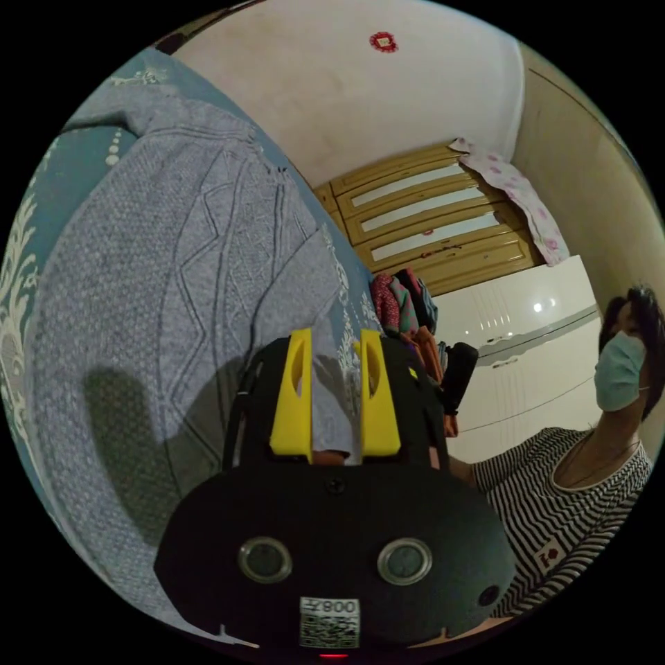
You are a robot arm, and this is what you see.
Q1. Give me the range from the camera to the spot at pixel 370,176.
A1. 219.1 cm

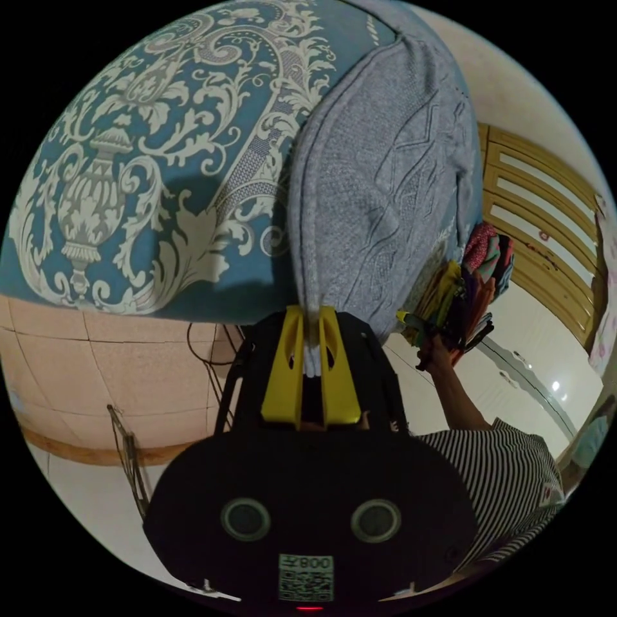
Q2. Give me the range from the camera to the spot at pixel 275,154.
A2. 16.3 cm

